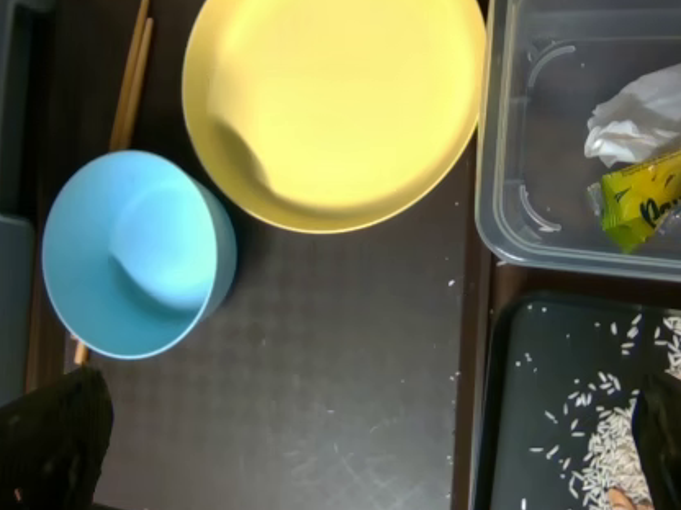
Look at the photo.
Determine the axial distance between the fingertips and the yellow plate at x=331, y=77.
I'd say 26.1 centimetres.
Is the black tray at x=542, y=319 positioned less than 10 centimetres from the arm's fingertips? True or false?
false
In the wrist image, what vertical offset does the yellow plate have from the end effector's pointing axis?
Shift 1.6 centimetres up to line up.
The yellow plate right of the gripper? True or false?
false
